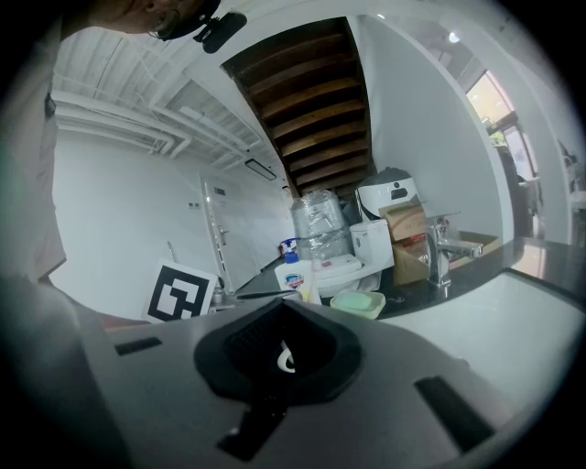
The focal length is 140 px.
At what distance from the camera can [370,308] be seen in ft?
0.842

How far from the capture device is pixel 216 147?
1964 mm

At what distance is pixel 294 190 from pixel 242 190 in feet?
4.652

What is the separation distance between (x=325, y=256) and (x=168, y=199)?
1.992 meters

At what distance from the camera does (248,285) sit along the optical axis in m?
2.322

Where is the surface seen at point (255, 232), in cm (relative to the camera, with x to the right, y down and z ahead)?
(-79.1, -3.0, 304.1)

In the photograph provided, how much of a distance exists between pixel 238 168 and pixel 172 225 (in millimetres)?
2182

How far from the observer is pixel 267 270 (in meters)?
3.047

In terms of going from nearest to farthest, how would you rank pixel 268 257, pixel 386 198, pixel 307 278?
pixel 307 278
pixel 386 198
pixel 268 257

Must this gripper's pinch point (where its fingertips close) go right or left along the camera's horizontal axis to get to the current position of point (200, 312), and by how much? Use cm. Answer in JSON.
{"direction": "left", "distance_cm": 8.4}

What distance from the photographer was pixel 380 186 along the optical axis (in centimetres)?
103.5

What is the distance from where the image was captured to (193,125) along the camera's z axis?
1.238m

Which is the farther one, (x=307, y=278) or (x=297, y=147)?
(x=297, y=147)

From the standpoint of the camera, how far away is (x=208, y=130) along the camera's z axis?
145.4 cm

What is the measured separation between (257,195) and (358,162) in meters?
2.544

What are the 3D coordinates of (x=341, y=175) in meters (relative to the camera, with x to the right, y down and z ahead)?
(0.817, -0.954, 2.100)

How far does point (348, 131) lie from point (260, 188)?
2.816m

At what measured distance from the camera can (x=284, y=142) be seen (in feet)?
5.307

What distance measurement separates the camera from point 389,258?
2.645ft

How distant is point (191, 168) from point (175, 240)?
1198 millimetres

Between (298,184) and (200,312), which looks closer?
(200,312)

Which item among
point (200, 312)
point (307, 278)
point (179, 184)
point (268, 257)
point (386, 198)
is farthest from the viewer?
point (268, 257)

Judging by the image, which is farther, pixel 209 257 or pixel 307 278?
pixel 209 257

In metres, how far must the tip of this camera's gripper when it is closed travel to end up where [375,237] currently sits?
0.907

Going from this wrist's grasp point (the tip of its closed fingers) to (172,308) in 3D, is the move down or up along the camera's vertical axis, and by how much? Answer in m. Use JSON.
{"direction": "down", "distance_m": 0.021}

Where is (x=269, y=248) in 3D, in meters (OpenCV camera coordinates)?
(-0.542, 0.381, 3.432)

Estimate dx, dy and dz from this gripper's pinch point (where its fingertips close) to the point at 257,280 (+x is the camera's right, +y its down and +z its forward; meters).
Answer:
(-0.632, 0.850, 2.422)
